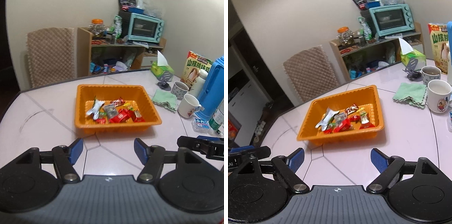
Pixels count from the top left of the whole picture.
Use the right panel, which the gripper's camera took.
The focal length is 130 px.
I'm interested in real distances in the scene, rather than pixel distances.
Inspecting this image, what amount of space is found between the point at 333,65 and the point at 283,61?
583mm

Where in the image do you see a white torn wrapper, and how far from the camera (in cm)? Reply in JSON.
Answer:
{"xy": [327, 117], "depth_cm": 49.9}

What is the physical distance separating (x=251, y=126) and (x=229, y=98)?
77.5 centimetres

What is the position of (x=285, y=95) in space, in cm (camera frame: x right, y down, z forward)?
(-139.9, -42.8, 306.1)

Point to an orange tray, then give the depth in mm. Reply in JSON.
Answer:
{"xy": [379, 110], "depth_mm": 364}

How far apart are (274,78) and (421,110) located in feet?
10.525

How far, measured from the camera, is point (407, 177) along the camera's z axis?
0.230 metres

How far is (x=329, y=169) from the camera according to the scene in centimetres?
35.7

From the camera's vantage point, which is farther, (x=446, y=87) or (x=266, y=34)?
(x=266, y=34)

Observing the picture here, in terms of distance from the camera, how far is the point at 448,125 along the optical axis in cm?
29.0

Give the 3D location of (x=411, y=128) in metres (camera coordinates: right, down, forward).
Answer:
(0.219, 0.048, 0.350)

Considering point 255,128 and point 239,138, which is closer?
point 239,138

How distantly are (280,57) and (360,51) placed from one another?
36.07 inches

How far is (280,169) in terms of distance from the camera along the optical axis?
0.070 metres

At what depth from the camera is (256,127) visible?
2274mm

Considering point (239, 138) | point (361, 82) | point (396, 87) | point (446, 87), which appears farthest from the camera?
point (239, 138)

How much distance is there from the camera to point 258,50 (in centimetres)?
113.8

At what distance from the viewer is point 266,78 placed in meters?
2.788

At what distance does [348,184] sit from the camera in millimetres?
300

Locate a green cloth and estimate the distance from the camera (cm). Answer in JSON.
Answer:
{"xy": [409, 94], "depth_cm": 41.6}
